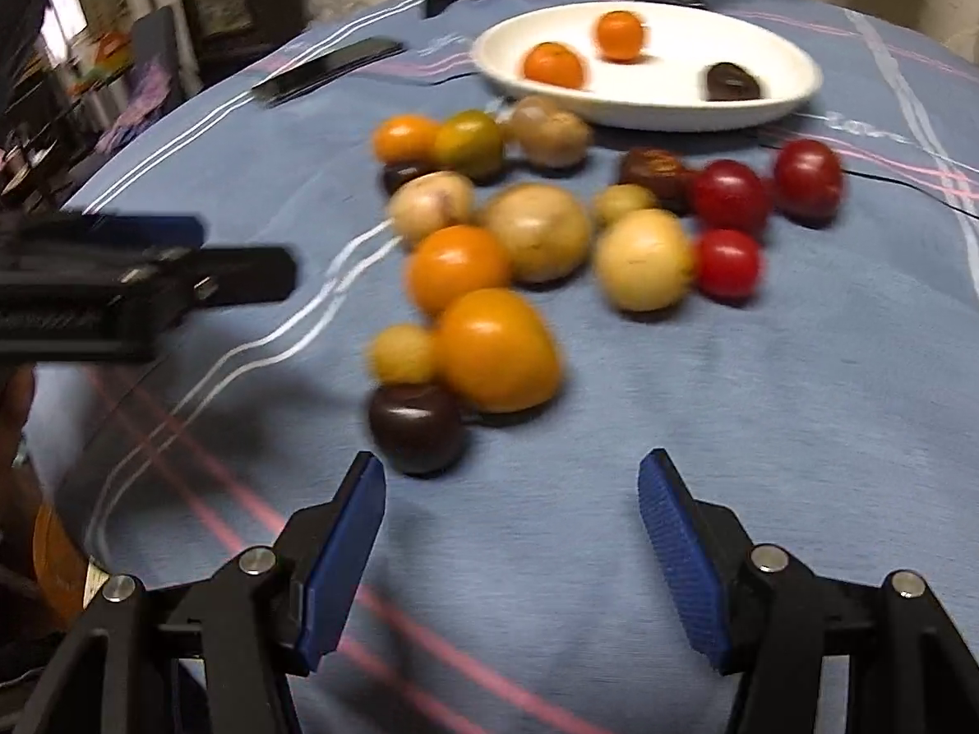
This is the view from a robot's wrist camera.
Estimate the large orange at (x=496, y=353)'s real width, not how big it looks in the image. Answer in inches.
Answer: 1.4 inches
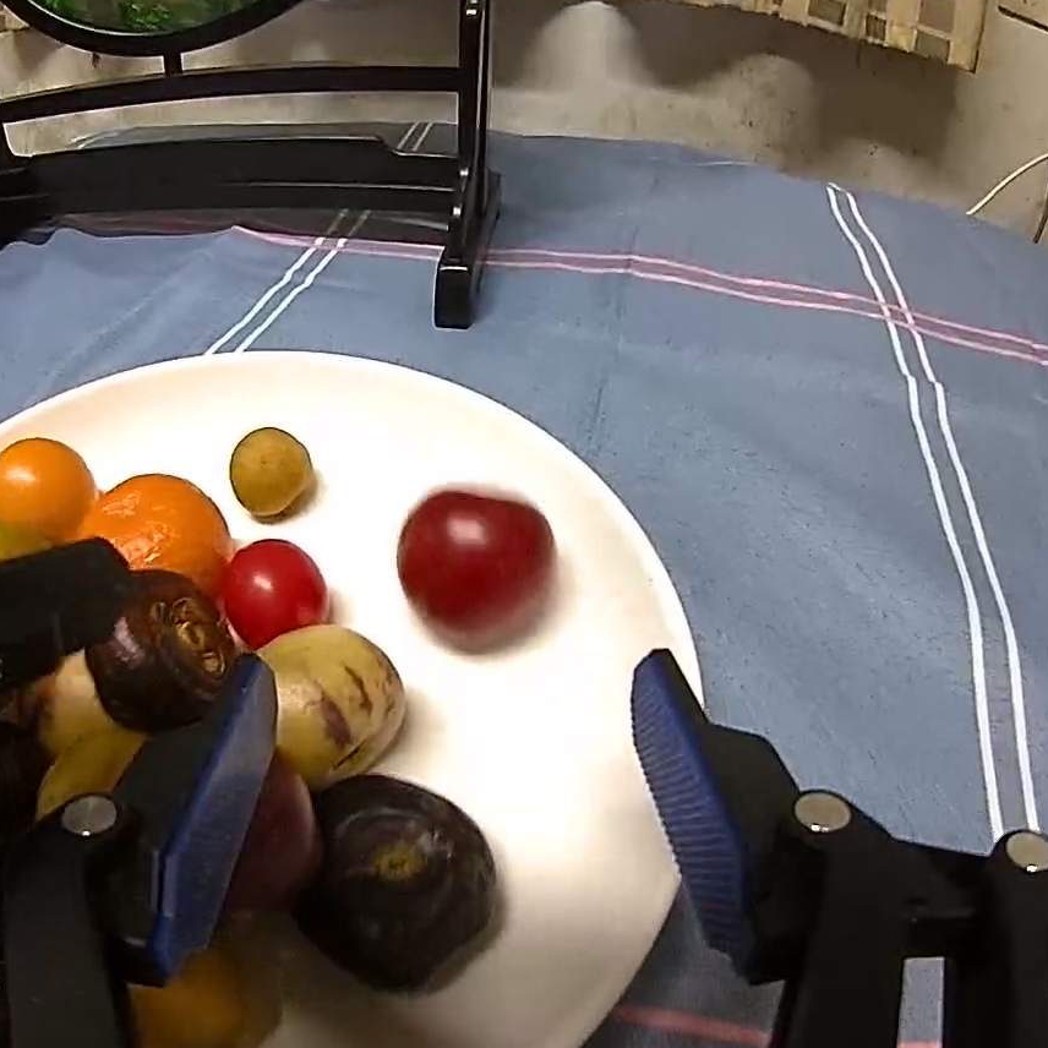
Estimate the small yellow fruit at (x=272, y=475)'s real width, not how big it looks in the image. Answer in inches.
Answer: 1.0 inches
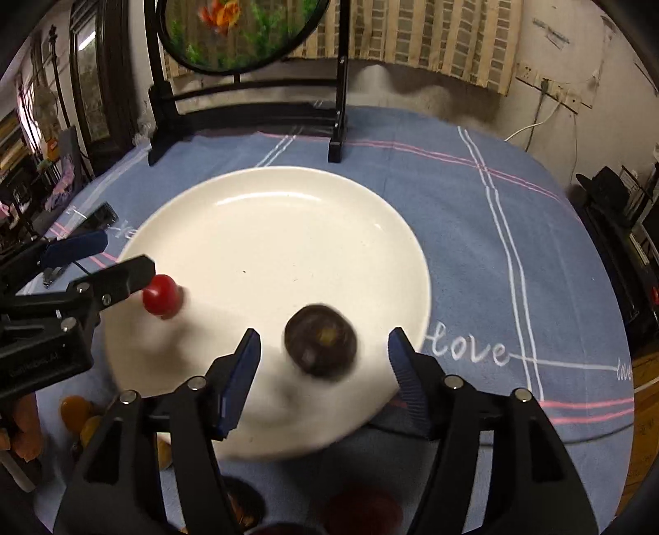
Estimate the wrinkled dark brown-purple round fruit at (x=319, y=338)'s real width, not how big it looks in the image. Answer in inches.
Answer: 1.8 inches
